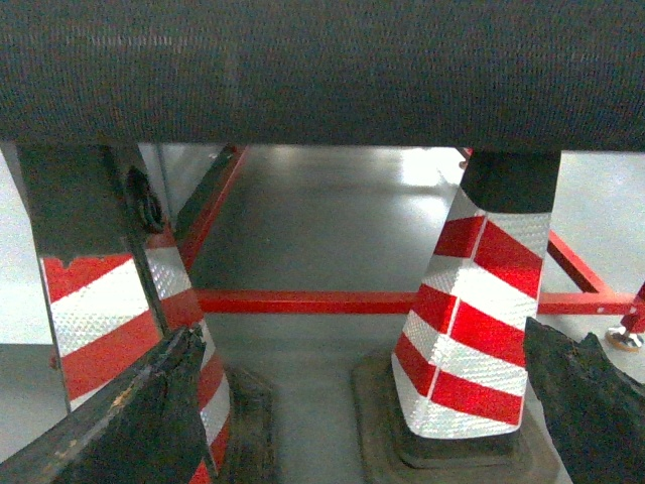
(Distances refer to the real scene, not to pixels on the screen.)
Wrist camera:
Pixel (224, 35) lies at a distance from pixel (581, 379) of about 0.142 m.
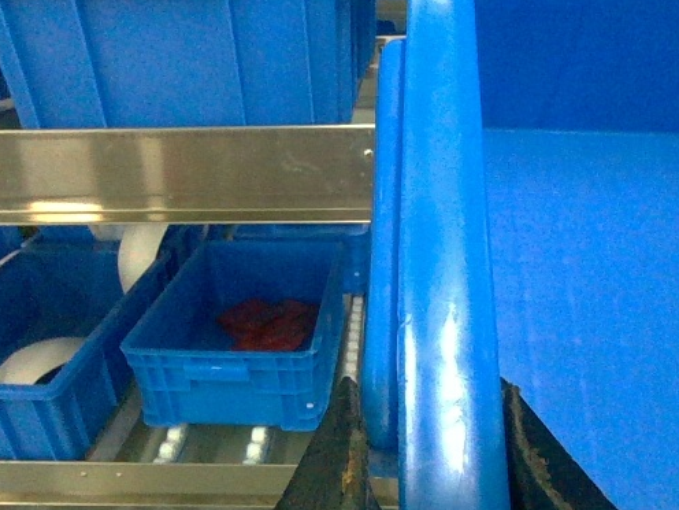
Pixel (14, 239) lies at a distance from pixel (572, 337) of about 1.286 m.
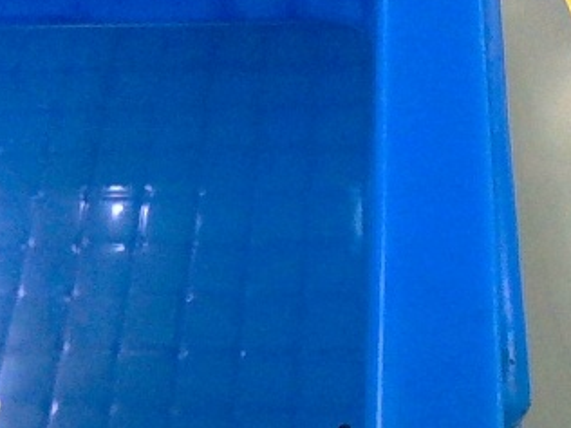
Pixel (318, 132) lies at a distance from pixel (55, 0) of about 0.132 m.
